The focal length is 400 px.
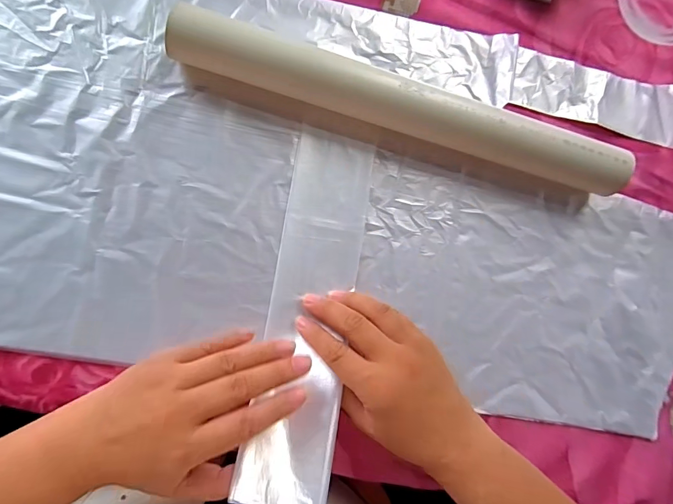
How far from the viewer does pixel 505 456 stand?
273 millimetres

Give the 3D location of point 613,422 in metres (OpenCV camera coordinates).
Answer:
(0.219, 0.134, 0.340)

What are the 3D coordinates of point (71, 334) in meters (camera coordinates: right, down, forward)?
(-0.187, 0.057, 0.277)

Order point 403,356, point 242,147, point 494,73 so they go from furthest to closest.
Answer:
point 494,73
point 242,147
point 403,356

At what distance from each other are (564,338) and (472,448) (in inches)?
5.36

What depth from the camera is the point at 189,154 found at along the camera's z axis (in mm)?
294

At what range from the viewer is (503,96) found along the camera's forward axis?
1.080ft

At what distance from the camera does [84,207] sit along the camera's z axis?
11.05 inches

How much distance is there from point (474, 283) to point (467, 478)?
5.36 inches

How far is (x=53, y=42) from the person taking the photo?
277 mm

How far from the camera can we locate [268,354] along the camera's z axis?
9.99 inches

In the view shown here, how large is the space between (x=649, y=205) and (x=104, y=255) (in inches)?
17.20

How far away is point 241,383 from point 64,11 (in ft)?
0.970

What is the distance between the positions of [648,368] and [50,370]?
1.493ft

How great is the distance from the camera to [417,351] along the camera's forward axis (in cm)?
27.0

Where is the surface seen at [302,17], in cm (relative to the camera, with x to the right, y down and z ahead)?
(-2.7, -18.7, 30.9)

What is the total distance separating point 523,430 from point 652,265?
0.174 m

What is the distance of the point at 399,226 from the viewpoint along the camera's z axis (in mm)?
322

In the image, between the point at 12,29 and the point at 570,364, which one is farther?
the point at 570,364

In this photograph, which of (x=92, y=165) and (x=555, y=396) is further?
(x=555, y=396)

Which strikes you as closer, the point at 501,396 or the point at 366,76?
the point at 366,76

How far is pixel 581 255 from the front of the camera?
0.346m

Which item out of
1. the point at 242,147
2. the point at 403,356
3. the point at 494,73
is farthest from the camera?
the point at 494,73
